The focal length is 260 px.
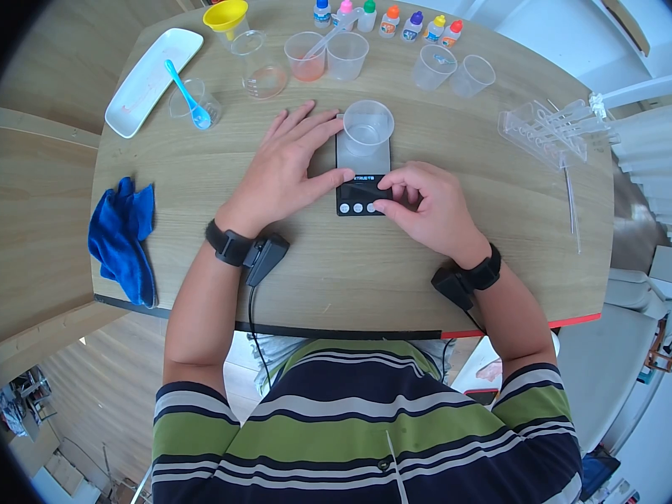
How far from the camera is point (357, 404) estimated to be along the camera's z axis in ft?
0.90

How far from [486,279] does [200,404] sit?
1.250 ft

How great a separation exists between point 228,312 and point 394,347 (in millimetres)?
278

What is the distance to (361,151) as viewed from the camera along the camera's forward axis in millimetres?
309

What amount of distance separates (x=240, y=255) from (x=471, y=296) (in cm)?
31.5

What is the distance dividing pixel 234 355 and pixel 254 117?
1109 mm

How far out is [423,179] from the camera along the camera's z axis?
269 mm

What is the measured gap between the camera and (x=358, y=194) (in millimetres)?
318

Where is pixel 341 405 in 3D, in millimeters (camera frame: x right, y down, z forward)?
(4, 183, 270)

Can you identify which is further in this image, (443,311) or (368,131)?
(443,311)

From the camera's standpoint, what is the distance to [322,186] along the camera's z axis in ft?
0.95

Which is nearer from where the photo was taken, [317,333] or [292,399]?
[292,399]

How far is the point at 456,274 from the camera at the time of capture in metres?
0.31

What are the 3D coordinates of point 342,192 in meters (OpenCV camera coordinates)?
(0.008, -0.075, 0.319)

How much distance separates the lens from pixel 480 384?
67.5 cm

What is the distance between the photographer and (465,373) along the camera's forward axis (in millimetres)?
670

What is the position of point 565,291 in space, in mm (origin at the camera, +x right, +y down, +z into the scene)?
(442, 77, 349)

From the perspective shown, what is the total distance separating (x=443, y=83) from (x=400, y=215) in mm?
237

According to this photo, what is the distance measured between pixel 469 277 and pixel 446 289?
0.04 m

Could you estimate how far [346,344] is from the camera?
0.40m

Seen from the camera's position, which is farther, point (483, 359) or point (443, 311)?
point (483, 359)
